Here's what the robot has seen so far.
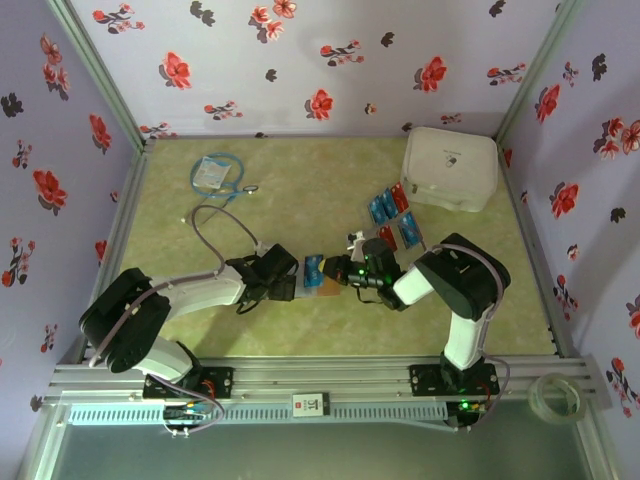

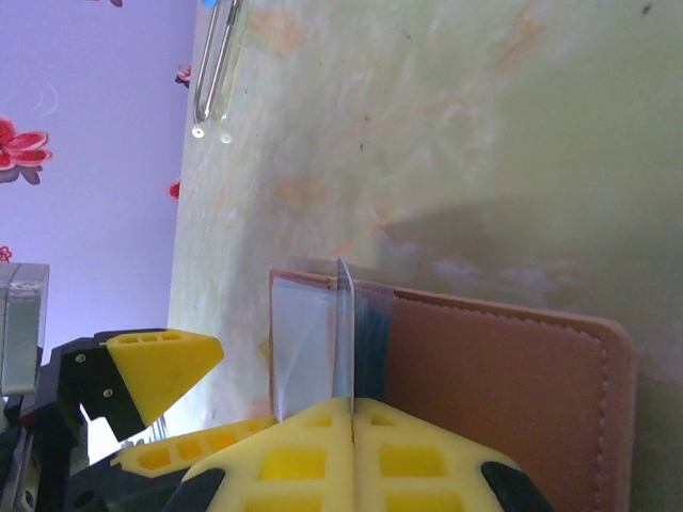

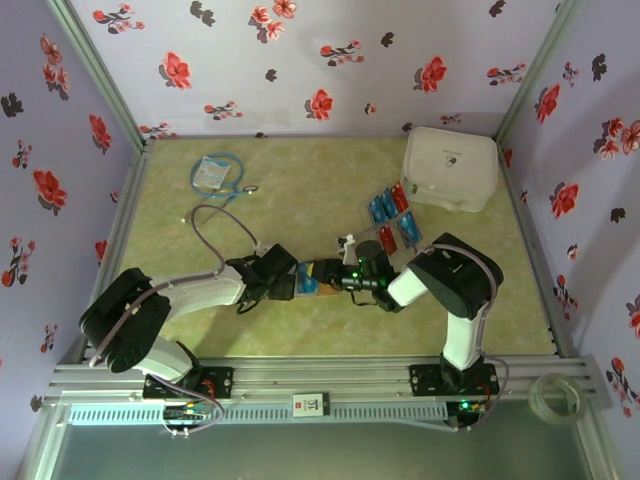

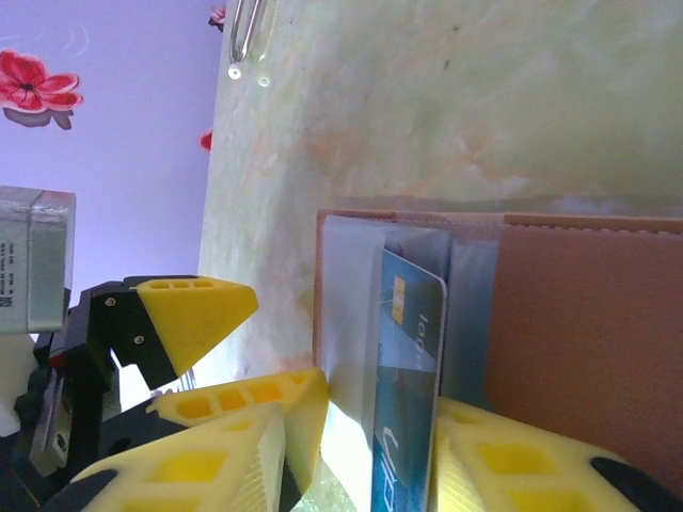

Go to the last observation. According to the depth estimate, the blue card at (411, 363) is 0.10 m from the camera.
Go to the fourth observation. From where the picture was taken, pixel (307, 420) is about 0.14 m away.
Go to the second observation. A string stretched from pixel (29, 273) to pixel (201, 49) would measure 0.44 m.
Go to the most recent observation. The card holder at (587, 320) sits 0.08 m from the camera.
